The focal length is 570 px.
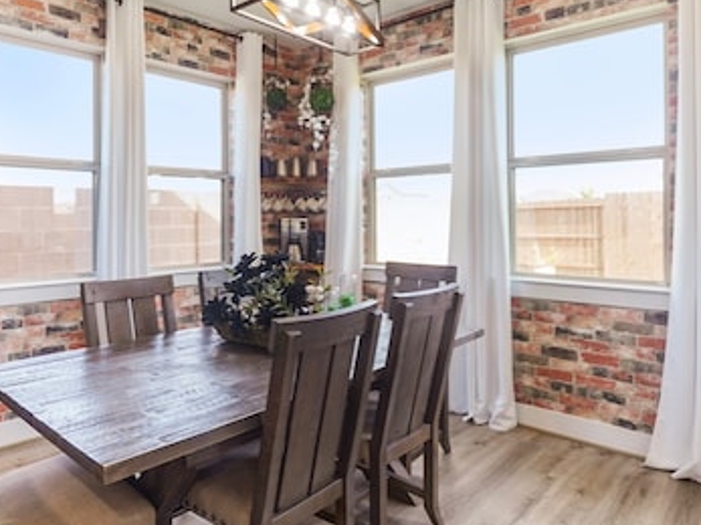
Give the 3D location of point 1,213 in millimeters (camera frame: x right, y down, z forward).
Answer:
(-2070, -291, 3116)

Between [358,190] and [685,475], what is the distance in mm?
2529

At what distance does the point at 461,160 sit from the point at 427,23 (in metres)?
1.07

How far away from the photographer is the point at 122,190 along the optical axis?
134 inches

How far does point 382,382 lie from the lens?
6.90ft

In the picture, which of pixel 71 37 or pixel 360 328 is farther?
pixel 71 37

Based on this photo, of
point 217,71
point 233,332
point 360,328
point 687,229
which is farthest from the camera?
point 217,71

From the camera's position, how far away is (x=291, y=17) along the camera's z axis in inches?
90.9

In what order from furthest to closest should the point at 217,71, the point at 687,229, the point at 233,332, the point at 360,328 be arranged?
the point at 217,71, the point at 687,229, the point at 233,332, the point at 360,328

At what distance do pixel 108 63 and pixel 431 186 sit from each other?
234 cm

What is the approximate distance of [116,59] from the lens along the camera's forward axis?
3.33 meters

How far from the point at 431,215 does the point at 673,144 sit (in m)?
1.51

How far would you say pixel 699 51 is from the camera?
292 cm

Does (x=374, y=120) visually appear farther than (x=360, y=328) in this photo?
Yes

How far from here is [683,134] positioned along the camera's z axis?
3.02m

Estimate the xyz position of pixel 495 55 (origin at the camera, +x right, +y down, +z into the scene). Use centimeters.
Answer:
(87, -128, 358)

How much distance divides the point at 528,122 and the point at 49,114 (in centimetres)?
299

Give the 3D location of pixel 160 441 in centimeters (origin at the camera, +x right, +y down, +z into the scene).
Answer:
(-49, 46, 143)

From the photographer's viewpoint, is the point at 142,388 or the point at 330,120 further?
the point at 330,120

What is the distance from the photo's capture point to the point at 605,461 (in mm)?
3297

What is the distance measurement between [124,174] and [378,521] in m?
2.46

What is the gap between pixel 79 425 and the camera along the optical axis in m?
1.50

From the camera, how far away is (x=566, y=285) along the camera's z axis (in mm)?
3514
